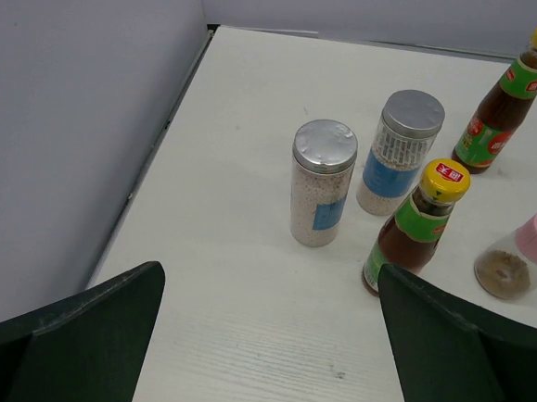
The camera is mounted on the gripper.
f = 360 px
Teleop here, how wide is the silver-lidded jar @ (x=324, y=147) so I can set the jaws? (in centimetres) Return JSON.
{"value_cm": 5.4}
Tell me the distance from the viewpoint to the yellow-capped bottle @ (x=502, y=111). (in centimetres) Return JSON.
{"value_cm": 40.6}
